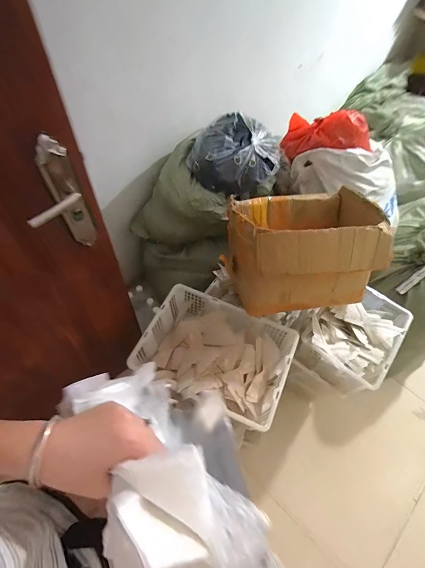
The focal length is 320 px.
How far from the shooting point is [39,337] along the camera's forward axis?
85.5cm

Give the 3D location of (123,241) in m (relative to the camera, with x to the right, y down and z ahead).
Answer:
(-0.443, -0.212, 1.573)

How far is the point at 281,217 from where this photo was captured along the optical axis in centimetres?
122.6

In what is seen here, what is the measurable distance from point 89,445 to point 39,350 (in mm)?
693

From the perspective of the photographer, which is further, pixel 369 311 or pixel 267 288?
pixel 369 311

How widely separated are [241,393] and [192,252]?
2.246 feet

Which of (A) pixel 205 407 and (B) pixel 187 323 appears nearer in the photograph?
(A) pixel 205 407

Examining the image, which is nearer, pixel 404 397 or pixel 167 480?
pixel 167 480

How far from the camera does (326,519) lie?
1217 mm

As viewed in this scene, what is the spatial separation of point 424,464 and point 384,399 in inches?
11.46

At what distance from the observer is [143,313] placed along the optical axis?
1607 millimetres

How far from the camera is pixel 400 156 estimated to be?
185.4 centimetres

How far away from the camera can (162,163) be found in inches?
51.91

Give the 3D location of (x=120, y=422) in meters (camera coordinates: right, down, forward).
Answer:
(-0.086, 0.130, 0.293)

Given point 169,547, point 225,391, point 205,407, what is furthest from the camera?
point 225,391

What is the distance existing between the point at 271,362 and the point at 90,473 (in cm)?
87.4

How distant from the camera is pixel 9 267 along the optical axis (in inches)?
28.28

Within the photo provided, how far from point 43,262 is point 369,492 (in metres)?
1.438

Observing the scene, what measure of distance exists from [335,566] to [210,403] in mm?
1042

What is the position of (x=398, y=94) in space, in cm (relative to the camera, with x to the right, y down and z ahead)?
(123.5, -125.7, 215.5)

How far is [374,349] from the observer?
1138mm

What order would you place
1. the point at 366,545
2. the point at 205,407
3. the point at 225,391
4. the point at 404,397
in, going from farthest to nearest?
the point at 404,397
the point at 366,545
the point at 225,391
the point at 205,407

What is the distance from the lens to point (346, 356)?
44.24 inches
